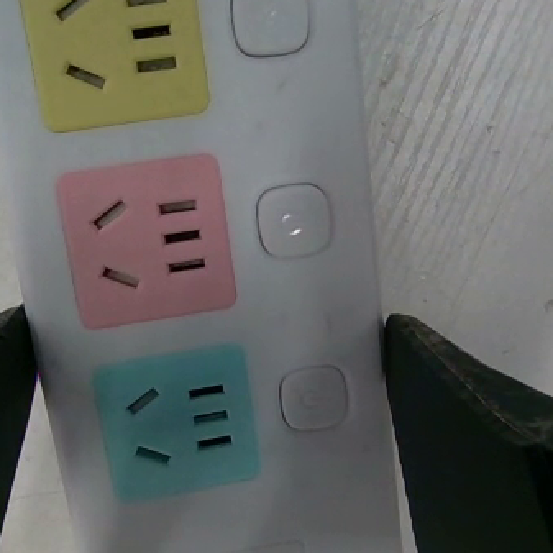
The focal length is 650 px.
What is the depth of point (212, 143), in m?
0.131
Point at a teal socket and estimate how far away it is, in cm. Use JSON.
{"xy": [174, 419], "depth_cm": 14.2}
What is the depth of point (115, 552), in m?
0.148
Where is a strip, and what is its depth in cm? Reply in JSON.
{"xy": [289, 104], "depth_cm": 13.1}
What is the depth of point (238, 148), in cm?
13.2
